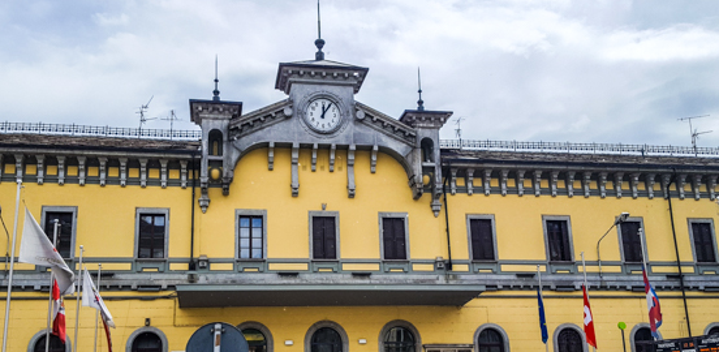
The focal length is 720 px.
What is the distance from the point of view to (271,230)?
2454 centimetres

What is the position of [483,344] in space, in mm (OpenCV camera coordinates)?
(4293, 5831, 25089)

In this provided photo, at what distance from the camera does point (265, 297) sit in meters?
22.6

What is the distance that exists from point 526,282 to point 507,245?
4.75 ft

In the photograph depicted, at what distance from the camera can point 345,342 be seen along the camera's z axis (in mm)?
24037

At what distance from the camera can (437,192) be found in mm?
25817

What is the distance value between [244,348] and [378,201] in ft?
56.8

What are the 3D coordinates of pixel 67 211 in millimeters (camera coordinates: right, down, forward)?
(-9597, 1173, 23353)

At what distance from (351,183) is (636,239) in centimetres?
1096

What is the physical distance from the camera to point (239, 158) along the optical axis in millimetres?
24741

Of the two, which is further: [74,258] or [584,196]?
[584,196]

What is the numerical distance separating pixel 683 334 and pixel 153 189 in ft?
63.8

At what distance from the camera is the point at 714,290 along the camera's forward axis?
2710 cm

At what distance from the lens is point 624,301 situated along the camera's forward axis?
26.3 m

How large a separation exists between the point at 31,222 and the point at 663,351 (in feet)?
51.9

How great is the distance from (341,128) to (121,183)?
306 inches

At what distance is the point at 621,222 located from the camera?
2589 cm

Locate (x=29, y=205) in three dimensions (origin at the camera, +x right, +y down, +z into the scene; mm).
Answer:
(-10758, 951, 23137)

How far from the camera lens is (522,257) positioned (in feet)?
85.8
